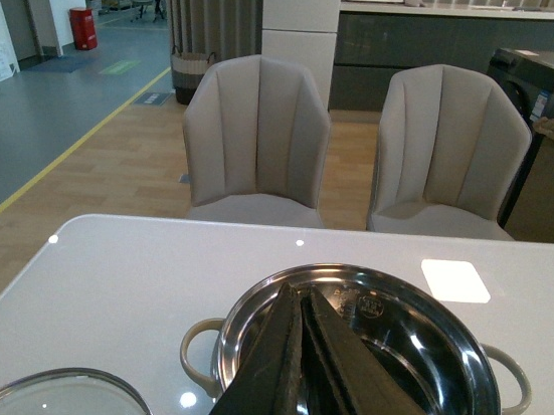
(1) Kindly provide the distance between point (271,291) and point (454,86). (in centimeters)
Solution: 117
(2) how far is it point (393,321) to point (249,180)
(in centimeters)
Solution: 110
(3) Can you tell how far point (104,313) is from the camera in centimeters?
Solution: 57
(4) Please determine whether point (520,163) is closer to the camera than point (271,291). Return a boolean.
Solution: false
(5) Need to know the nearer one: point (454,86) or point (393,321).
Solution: point (393,321)
